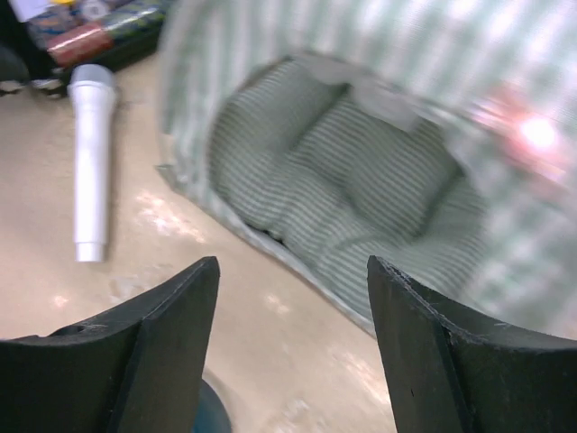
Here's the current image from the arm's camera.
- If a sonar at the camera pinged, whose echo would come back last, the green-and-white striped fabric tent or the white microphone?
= the white microphone
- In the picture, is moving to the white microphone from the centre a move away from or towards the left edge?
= towards
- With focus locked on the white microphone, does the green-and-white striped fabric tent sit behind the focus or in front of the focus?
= in front of the focus
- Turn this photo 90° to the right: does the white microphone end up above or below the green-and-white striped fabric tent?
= above
